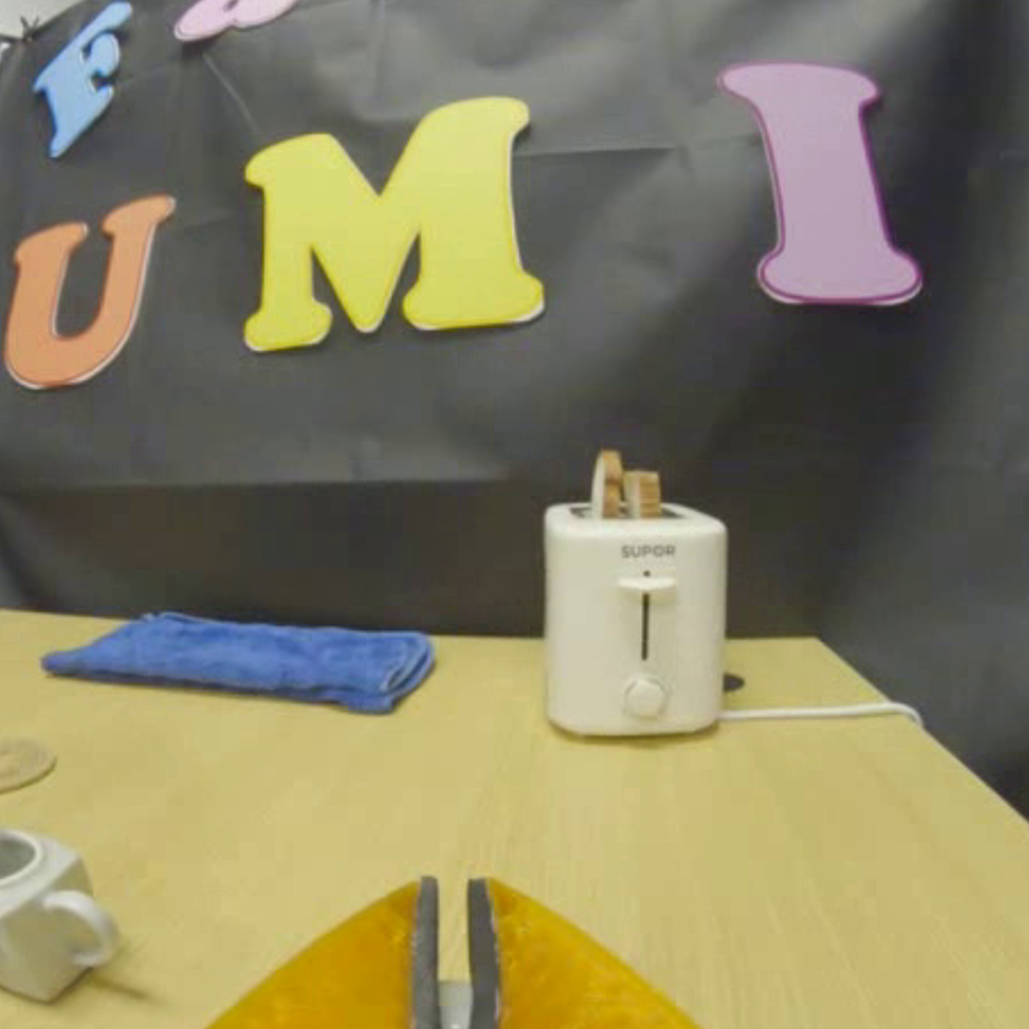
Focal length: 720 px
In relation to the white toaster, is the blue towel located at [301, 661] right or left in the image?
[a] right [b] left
[b] left
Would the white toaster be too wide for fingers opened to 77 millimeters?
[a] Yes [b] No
[a] Yes
